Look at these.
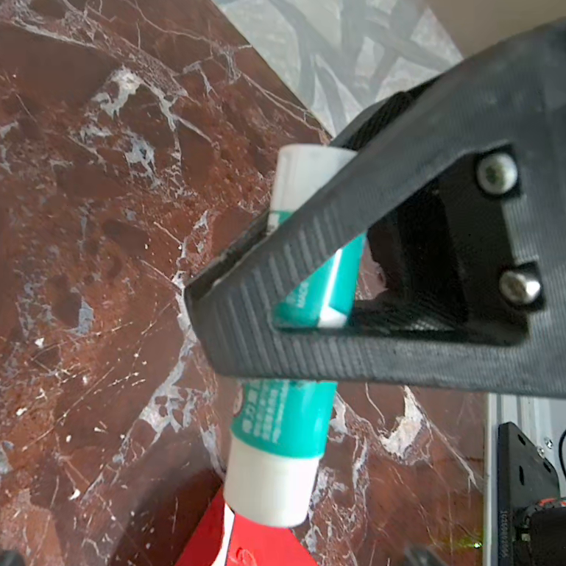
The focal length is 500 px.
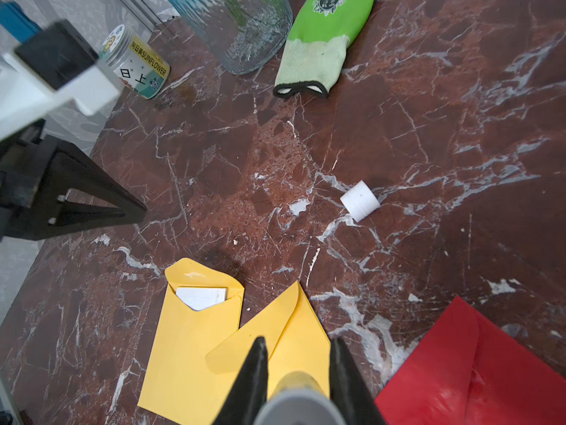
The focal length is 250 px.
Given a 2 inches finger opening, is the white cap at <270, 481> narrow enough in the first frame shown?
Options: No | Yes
Yes
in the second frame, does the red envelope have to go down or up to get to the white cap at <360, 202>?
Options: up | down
up
